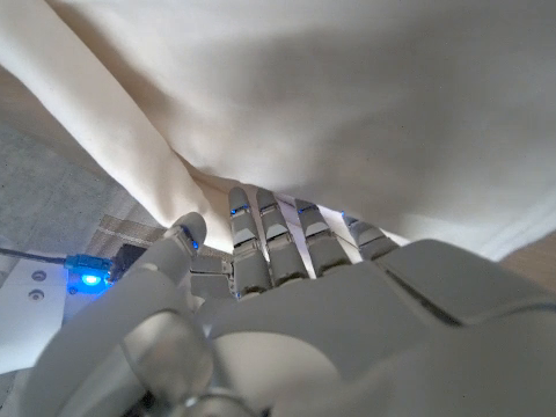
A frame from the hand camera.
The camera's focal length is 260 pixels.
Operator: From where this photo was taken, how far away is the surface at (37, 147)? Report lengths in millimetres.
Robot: 694mm.
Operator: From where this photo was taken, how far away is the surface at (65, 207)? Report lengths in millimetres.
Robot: 791mm.
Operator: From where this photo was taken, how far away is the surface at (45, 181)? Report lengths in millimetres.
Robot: 727mm.
